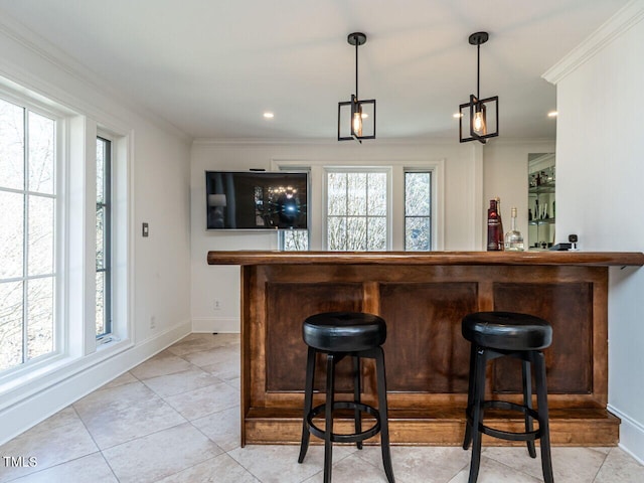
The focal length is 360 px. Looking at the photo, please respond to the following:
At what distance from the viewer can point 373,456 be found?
1.87m

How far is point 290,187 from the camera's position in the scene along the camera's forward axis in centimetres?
423

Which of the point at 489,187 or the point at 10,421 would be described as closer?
the point at 10,421

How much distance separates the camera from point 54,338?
2570 millimetres

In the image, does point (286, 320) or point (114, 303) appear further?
point (114, 303)

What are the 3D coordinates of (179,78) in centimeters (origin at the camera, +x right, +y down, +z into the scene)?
(-110, -125, 276)

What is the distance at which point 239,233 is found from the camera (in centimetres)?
445

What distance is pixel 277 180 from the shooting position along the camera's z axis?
4230mm

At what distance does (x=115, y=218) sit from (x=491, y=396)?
322 centimetres

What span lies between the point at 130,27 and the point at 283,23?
0.89 metres

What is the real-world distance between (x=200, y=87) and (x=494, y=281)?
2614mm

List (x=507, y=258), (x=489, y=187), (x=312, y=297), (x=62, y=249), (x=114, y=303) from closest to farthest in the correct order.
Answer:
(x=507, y=258) < (x=312, y=297) < (x=62, y=249) < (x=114, y=303) < (x=489, y=187)

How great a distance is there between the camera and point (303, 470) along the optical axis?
1.76m

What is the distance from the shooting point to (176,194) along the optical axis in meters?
4.11

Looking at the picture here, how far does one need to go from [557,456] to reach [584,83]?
7.28 feet

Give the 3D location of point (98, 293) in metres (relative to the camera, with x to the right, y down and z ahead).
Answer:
(-1.90, 0.44, 3.04)

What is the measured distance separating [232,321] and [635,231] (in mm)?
3916

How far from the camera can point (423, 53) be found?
2.38 meters

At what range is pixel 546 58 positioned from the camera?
242 centimetres

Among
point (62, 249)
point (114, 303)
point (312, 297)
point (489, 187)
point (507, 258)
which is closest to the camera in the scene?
point (507, 258)

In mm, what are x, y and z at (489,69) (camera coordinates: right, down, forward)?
(1224, -1253, 2609)

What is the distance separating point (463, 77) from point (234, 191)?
268 centimetres

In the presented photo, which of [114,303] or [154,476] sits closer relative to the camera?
[154,476]
